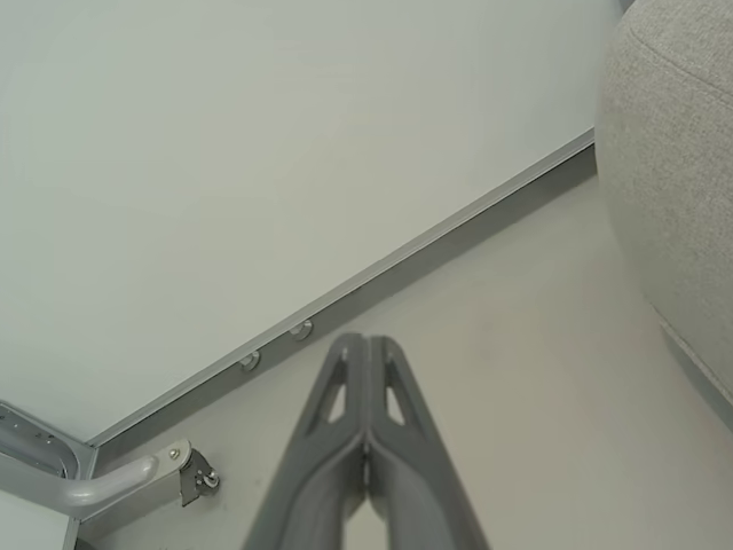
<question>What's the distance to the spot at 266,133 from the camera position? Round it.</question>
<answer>62 cm</answer>
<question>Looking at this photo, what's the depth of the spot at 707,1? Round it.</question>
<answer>29 cm</answer>
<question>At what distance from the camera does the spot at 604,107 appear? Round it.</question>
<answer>37 cm</answer>
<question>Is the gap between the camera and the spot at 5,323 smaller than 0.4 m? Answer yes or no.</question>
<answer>no</answer>
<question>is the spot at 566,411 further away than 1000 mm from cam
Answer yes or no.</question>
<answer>no</answer>
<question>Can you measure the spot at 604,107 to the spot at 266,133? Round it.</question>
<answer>37 cm</answer>
